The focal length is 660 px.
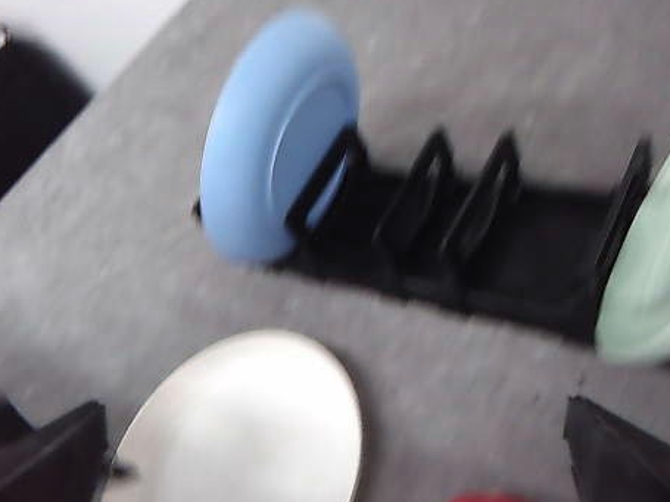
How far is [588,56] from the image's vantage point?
566mm

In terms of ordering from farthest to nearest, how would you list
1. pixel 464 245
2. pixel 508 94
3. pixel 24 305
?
1. pixel 24 305
2. pixel 508 94
3. pixel 464 245

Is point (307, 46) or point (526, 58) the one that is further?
point (526, 58)

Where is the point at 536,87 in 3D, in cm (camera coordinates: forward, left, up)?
(57.1, -17.2, 13.9)

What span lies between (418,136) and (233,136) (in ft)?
0.76

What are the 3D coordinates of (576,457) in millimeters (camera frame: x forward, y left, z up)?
(117, -43, -36)

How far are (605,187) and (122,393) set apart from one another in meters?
0.42

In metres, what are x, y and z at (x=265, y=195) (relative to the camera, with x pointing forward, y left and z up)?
(0.457, 0.047, 0.038)

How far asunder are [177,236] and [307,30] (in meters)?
0.29

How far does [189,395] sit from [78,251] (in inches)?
11.68

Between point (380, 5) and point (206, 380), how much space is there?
0.48m

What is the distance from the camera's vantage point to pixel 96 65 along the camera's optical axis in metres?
1.63

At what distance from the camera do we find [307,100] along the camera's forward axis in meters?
0.46

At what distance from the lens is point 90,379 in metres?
0.60

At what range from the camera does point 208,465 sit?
479 millimetres

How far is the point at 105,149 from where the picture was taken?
85.3 cm

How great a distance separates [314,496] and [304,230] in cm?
19.2

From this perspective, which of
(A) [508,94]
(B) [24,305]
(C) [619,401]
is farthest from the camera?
(B) [24,305]

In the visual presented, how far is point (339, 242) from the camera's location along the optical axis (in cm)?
54.1

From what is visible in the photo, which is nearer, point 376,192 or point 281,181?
point 281,181

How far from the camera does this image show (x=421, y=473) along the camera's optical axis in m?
0.41

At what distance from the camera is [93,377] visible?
23.38 inches

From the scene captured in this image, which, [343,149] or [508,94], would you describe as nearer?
[343,149]
